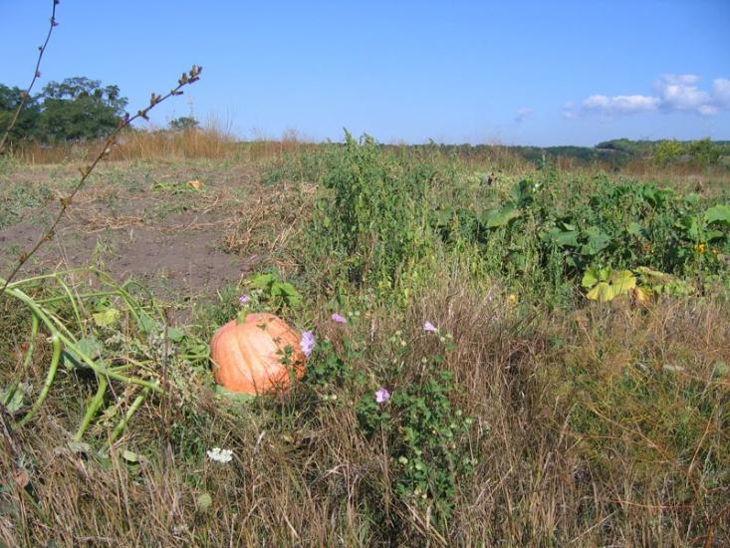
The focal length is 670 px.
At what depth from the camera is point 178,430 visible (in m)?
2.57

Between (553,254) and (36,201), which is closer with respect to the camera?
(553,254)

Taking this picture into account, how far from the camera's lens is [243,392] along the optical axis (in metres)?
3.07

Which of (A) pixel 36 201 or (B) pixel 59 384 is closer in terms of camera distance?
(B) pixel 59 384

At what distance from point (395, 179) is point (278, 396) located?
9.16 ft

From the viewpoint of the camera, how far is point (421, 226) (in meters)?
4.22

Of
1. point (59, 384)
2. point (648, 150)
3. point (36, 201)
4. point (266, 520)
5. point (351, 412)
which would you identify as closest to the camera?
point (266, 520)

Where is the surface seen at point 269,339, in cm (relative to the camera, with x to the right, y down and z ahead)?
(-46, 31, 320)

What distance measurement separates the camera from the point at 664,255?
4.15 m

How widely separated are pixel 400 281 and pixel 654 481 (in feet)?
6.43

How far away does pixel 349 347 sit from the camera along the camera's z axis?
2.61 meters

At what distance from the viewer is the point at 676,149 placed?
23.2m

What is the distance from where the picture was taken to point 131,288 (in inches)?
160

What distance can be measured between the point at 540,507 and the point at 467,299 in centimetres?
124

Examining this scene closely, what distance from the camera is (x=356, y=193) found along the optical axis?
4504 millimetres

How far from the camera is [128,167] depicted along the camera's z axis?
9156mm

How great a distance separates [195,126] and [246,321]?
1086 centimetres

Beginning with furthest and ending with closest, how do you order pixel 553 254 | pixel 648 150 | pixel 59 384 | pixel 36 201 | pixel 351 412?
pixel 648 150
pixel 36 201
pixel 553 254
pixel 59 384
pixel 351 412

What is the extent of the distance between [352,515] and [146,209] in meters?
4.58

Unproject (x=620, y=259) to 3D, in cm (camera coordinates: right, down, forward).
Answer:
(158, -9, 411)

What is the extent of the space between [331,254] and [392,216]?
1.55 ft

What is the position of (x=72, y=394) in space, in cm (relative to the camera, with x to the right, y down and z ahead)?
(-124, 51, 283)

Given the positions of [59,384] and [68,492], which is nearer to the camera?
[68,492]
